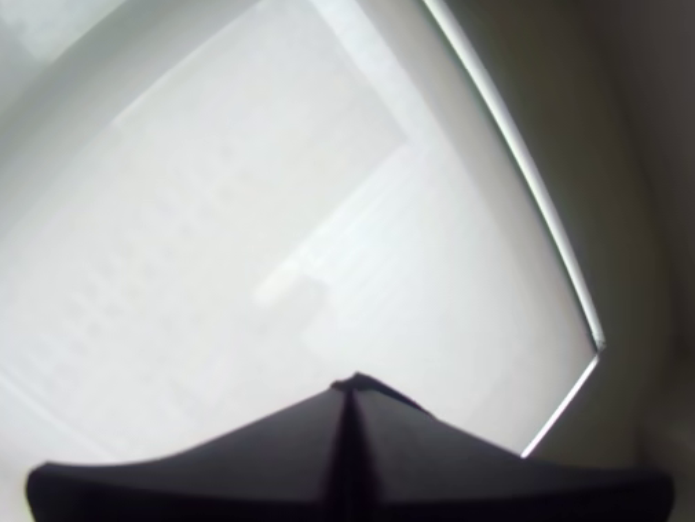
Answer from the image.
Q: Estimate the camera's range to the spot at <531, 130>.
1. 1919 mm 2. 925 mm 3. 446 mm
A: 2.
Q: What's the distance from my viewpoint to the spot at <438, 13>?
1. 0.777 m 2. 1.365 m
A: 1.
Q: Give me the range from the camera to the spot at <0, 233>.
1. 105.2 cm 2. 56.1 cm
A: 2.
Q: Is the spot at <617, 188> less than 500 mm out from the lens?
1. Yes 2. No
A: 2.
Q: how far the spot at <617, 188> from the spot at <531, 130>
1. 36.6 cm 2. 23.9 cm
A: 1.
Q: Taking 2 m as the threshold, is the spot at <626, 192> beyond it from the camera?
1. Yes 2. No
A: 2.
